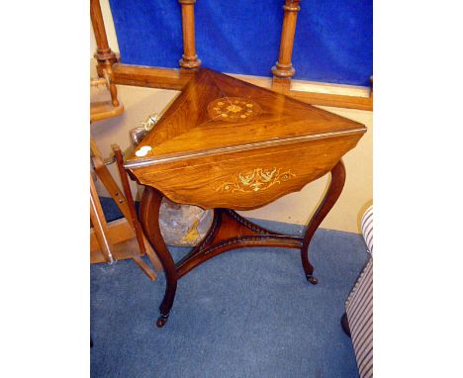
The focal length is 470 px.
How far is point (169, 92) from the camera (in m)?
2.030
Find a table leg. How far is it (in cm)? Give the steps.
Position in the image: (158, 247)
Endpoints: (147, 186), (165, 323)
Size in the image = sqrt((165 - 147)^2 + (323 - 186)^2) = 138 px
Physical size ≈ 47.0 cm
Depth = focal length * physical size / size in the image = 470 * 47.0 / 138 = 160.1 cm
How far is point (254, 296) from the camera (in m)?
2.028
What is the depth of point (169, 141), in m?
1.452
